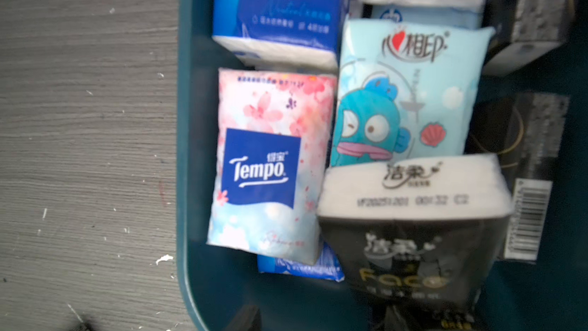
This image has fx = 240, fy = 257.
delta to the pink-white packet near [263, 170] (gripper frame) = left 2.7 cm, up 4.7 cm and forward 2.5 cm
